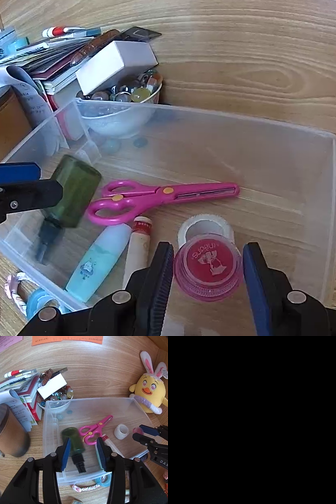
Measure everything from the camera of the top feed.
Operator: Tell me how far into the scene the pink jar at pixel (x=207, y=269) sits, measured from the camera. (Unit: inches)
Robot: 4.1 inches
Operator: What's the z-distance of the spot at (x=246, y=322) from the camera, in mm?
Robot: 133 millimetres
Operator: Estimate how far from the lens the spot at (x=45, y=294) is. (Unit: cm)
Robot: 15.2 centimetres
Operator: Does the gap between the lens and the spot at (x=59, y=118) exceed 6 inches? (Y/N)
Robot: Y
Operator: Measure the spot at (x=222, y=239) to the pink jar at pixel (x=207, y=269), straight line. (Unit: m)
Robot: 0.018 metres
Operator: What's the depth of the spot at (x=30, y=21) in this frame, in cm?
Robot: 34.3 centimetres
